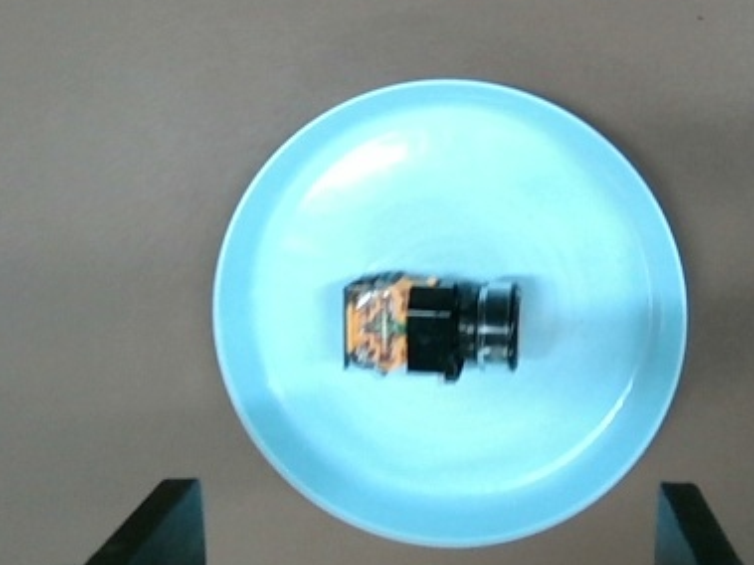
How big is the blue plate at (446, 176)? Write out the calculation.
Physical size ≈ 18.5 cm
Edge pixels: (213, 313), (685, 313)
Size in pixels = 685 - 213 = 472 px
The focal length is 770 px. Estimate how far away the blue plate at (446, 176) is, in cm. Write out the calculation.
Distance = focal length × physical size / size in pixels = 770 × 18.5 / 472 = 30.2 cm
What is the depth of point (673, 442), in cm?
32.1
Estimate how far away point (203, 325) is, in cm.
32.7
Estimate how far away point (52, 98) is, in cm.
31.9
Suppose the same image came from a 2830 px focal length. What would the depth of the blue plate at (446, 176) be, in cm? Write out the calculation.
Distance = focal length × physical size / size in pixels = 2830 × 18.5 / 472 = 110.9 cm
